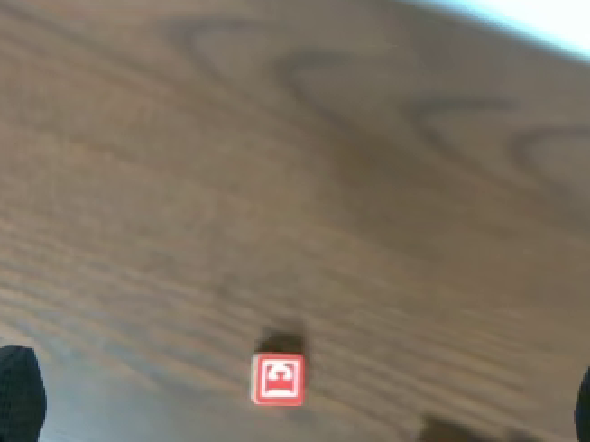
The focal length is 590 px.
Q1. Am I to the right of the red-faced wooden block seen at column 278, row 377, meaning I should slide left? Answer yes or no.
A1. yes

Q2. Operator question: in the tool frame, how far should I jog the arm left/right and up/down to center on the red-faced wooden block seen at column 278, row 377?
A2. 1.7 centimeters left, then 21.3 centimeters down

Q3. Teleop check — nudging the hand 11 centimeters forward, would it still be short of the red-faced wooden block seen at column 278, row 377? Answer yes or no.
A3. yes

